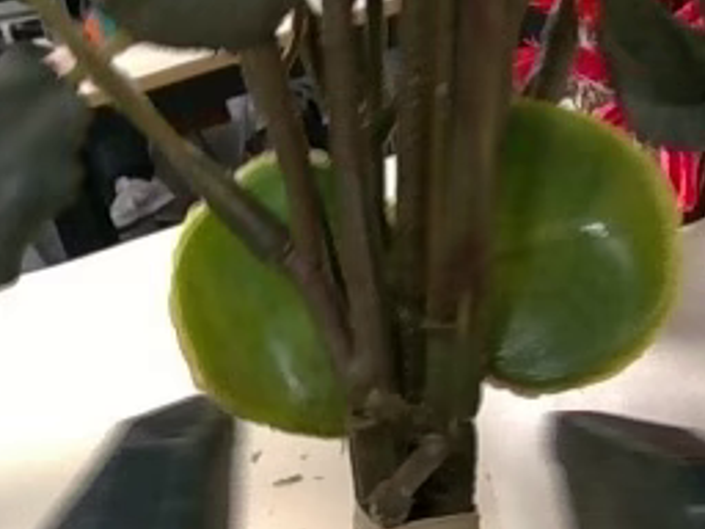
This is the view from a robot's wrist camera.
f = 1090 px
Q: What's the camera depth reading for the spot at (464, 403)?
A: 9.3 centimeters
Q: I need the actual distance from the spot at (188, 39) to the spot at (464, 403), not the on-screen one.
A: 4.0 centimeters
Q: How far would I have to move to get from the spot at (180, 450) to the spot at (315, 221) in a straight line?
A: 2.1 centimeters
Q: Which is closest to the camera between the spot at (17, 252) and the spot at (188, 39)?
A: the spot at (188, 39)
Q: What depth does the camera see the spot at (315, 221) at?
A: 8.9 centimeters
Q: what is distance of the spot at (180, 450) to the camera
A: 8.4 centimeters
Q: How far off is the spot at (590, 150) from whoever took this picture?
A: 9.0 centimeters
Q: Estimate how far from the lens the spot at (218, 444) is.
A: 8.8 centimeters
